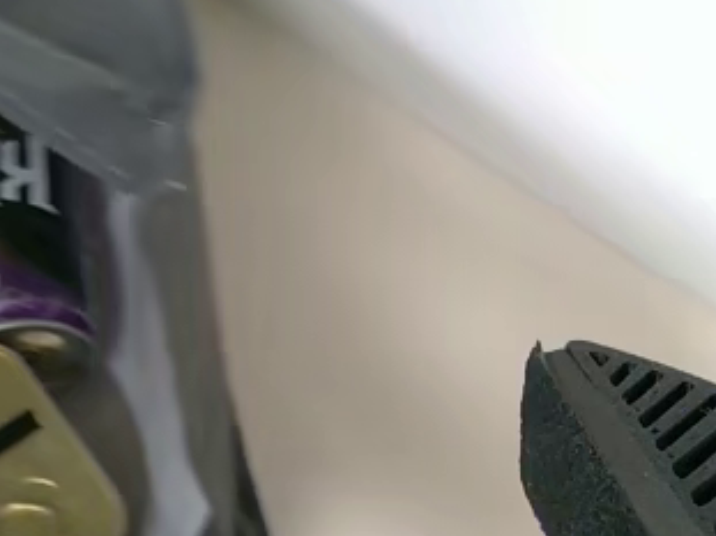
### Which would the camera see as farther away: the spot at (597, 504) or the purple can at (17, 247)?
The purple can at (17, 247)

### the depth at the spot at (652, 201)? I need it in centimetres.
37.7 centimetres

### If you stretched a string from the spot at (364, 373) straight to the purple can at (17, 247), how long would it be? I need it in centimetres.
14.2 centimetres

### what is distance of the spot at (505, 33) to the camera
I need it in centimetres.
37.6 centimetres

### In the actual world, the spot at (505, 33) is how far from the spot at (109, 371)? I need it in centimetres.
20.9 centimetres

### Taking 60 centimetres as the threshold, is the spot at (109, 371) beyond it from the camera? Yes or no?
No

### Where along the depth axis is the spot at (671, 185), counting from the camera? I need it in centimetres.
36.6 centimetres

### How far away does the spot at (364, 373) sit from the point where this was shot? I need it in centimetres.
36.3 centimetres

